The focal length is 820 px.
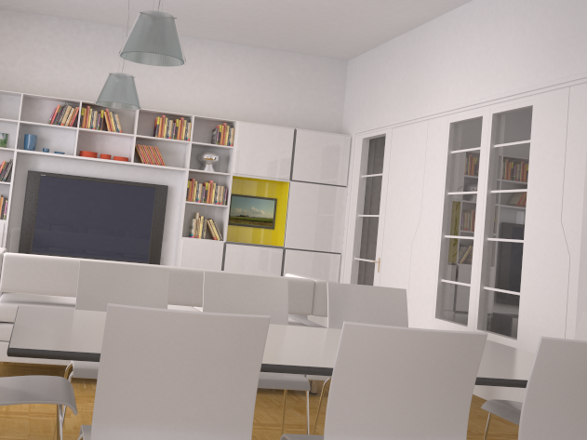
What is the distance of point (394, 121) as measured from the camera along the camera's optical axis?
9096 millimetres

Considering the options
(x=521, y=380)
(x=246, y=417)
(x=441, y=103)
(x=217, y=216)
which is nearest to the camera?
(x=246, y=417)

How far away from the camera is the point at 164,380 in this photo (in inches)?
93.6

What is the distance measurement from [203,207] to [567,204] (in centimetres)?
506

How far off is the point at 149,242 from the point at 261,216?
1.45m

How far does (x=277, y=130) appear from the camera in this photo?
10.1 metres

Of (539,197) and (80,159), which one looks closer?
(539,197)

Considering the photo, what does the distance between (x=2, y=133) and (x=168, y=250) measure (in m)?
2.41

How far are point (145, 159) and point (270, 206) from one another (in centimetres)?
170

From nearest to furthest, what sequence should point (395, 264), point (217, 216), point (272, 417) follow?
point (272, 417) → point (395, 264) → point (217, 216)

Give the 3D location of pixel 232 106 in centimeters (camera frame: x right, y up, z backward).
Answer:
(-77, 143, -1029)

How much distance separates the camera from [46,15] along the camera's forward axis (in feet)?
31.4

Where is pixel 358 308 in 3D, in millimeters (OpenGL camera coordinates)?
(359, -488, -4684)

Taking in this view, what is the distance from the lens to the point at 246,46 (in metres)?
10.3

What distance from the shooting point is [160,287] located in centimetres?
434

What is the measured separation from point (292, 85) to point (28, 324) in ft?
25.3

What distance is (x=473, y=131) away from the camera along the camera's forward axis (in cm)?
756

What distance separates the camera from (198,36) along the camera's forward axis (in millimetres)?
10055

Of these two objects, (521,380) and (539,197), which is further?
(539,197)

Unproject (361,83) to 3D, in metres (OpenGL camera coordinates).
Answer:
(0.84, 1.70, -10.22)

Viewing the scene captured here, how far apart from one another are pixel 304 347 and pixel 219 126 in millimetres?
6815

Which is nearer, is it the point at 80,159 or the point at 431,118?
the point at 431,118

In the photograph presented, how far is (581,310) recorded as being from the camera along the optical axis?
561 centimetres
